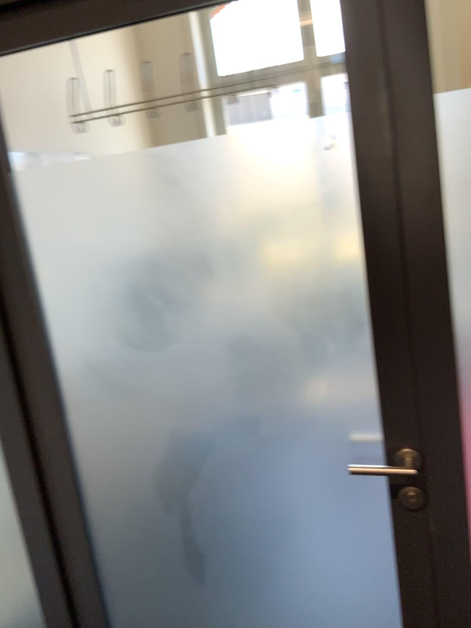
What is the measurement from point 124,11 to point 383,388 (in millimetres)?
941

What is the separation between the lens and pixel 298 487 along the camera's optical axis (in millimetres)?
1320

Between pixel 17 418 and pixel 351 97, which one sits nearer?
pixel 351 97

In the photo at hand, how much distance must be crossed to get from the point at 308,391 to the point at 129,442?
18.0 inches

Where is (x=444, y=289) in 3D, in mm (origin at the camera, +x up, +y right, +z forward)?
(47, 404, 1110)

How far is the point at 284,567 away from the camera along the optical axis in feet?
4.51

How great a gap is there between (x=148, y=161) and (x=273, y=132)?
0.28 metres

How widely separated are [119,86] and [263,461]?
370 centimetres

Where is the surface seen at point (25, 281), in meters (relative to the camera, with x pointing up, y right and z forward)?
(0.07, -0.48, 1.32)

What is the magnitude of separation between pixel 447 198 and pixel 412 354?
309 millimetres

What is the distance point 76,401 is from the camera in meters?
1.39

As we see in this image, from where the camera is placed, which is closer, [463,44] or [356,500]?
[356,500]

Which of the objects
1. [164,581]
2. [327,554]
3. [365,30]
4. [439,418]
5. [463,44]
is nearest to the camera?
[365,30]

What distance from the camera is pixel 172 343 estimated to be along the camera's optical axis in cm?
130

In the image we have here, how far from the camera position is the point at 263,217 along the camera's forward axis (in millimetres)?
1194

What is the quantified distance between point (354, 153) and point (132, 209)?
48cm

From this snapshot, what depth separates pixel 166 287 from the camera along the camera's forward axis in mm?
1273

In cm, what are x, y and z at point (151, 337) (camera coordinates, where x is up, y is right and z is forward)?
(-5, -19, 131)

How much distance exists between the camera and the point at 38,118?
10.6 feet

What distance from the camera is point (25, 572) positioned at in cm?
154

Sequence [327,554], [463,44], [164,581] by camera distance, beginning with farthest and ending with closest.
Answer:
[463,44] → [164,581] → [327,554]

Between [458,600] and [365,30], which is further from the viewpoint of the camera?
[458,600]

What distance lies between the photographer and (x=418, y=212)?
108 cm
